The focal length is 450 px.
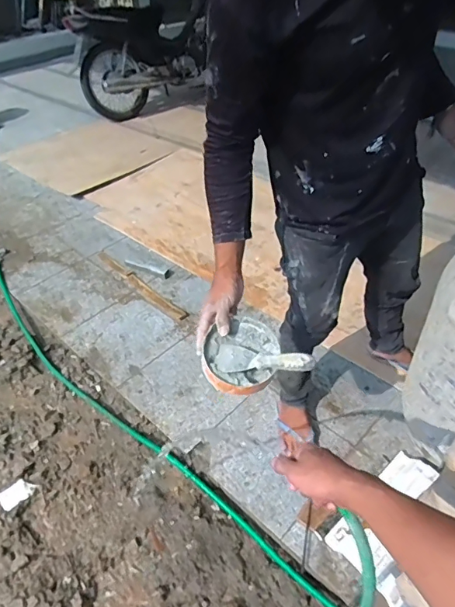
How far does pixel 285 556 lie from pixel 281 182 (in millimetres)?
1041

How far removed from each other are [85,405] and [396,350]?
3.718ft

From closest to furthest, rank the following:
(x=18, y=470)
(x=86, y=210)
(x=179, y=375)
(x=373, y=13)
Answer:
1. (x=373, y=13)
2. (x=18, y=470)
3. (x=179, y=375)
4. (x=86, y=210)

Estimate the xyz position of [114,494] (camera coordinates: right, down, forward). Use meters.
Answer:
(-0.358, 0.607, 1.439)

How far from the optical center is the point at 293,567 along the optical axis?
1.272 meters

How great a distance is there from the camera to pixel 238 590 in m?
1.250

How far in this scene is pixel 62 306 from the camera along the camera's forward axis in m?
2.004

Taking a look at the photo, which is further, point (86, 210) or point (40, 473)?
point (86, 210)

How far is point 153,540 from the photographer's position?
52.71 inches

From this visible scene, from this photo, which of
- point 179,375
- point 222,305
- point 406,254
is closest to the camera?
point 222,305

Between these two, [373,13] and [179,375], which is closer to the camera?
[373,13]

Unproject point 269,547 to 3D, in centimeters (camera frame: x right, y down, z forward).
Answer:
(12.3, 70.8, 131.6)

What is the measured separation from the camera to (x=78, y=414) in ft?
5.397

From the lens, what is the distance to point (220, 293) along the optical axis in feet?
2.939

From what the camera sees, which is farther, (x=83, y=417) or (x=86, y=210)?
(x=86, y=210)

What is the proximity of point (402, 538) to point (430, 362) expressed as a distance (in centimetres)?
79.4

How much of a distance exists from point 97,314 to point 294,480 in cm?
152.1

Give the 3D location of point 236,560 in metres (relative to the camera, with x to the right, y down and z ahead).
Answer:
(0.026, 0.736, 1.302)

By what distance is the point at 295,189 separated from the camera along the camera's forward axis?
90.6cm

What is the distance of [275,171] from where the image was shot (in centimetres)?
90.4

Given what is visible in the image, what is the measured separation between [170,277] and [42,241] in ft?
2.542

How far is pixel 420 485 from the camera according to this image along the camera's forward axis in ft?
4.515

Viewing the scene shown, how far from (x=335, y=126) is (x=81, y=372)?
1354mm
